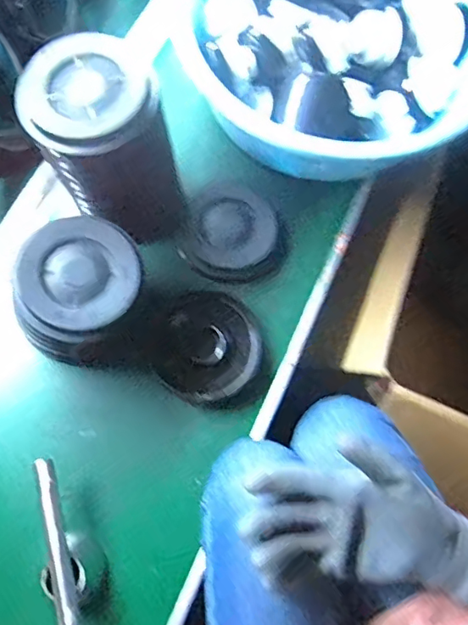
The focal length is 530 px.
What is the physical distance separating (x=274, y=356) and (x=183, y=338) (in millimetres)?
101

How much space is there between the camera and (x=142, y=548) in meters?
0.542

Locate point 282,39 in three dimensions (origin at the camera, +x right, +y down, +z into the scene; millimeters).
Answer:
(55, -312, 599)

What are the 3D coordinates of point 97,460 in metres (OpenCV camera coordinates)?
(-0.141, 0.152, 0.549)

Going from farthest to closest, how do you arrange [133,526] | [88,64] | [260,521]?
[133,526] > [88,64] > [260,521]

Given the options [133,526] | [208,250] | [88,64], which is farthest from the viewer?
[208,250]

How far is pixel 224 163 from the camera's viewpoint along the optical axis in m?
0.632

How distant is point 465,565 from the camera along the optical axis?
0.430 m

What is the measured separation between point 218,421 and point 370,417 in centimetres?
15.9

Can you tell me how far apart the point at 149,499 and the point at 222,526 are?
135mm

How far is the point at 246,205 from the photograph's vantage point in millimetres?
618

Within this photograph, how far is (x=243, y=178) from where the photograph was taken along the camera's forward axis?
2.064 ft

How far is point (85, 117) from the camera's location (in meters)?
0.441

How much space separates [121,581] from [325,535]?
23.3 cm

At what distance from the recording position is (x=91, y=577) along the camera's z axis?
0.519 m

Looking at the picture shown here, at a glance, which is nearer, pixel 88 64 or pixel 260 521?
pixel 260 521

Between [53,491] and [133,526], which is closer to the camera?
[53,491]

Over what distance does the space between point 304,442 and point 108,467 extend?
0.675 feet

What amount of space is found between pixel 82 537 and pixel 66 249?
0.283 meters

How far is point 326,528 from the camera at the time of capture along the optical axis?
41.7cm

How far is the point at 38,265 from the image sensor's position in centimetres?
47.2

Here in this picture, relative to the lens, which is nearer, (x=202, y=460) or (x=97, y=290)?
(x=97, y=290)

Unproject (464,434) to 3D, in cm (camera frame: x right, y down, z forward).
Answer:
(26.0, 13.7, 62.9)
